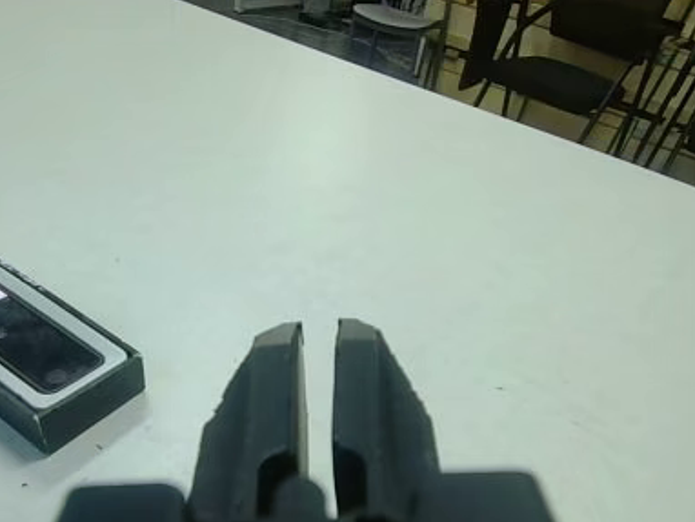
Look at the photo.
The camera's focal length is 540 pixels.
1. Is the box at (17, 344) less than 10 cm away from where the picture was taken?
No
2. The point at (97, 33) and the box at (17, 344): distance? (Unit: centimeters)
Approximately 55.8 cm
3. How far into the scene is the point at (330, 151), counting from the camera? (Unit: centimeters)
Approximately 48.5 cm
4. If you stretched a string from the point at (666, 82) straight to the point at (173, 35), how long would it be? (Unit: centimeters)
Approximately 266.1 cm
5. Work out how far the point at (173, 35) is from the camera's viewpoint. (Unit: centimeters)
Approximately 70.0 cm
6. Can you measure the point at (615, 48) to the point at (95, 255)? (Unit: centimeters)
Approximately 275.8 cm
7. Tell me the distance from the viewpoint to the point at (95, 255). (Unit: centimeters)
Approximately 30.8 cm
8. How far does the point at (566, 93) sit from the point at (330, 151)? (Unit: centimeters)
Approximately 202.8 cm
